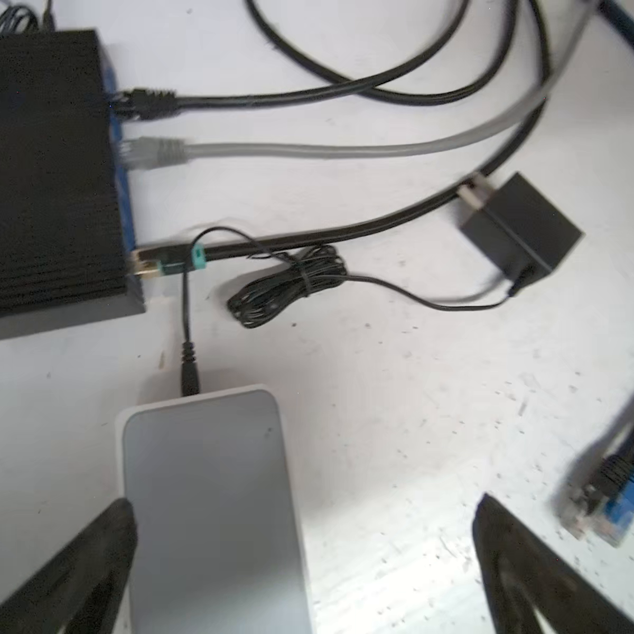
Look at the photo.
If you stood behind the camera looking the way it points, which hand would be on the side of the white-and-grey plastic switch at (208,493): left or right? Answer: Left.
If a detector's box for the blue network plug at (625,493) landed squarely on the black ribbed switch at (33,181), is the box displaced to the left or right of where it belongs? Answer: Left.
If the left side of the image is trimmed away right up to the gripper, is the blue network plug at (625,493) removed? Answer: No.
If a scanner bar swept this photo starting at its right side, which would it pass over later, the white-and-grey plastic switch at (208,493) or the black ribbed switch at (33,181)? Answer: The black ribbed switch.
